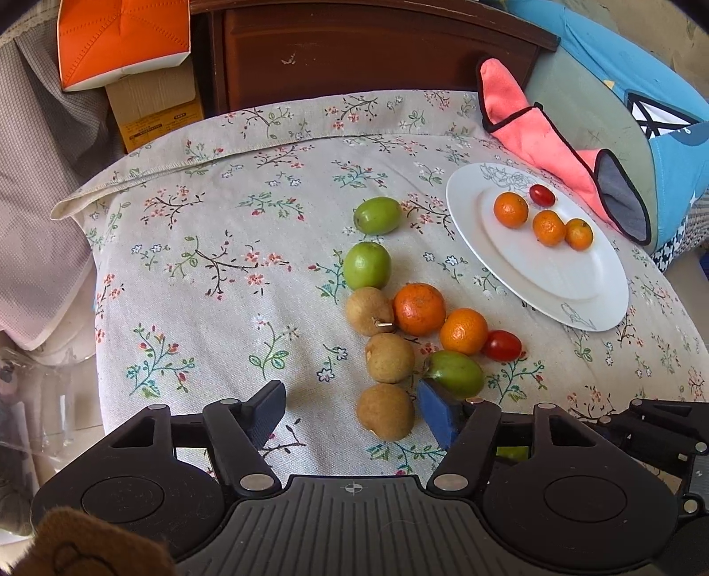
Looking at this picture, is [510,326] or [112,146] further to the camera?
[112,146]

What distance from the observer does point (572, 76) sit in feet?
1.080

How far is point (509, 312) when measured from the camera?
0.225 metres

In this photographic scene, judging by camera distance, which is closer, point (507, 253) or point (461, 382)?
point (461, 382)

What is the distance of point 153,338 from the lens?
0.599 feet

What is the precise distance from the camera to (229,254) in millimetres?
226

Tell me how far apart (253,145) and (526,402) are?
323mm

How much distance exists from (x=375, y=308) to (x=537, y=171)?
1.147 feet

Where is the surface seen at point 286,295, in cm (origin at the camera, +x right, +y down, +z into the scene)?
(-4.5, -0.7, 21.2)

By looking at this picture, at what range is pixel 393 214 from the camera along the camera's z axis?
0.776 feet

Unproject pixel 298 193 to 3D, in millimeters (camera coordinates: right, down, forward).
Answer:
(-47, -94, 262)

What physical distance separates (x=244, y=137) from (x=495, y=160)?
0.960 ft

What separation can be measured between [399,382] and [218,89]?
1.097 feet

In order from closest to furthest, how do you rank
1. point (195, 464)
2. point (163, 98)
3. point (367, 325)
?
point (195, 464) → point (367, 325) → point (163, 98)

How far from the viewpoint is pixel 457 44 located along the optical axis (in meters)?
0.310

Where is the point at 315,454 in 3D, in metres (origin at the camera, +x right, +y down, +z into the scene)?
(-0.021, 0.078, 0.161)

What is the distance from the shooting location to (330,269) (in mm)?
228

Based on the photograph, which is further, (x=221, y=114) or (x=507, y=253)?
(x=221, y=114)

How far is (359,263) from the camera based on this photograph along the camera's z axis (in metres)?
0.200

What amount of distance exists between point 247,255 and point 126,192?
6.35 inches

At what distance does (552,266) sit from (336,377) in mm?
212

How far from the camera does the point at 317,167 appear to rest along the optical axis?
290 millimetres

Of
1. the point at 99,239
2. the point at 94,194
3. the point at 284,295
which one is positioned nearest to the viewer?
the point at 284,295
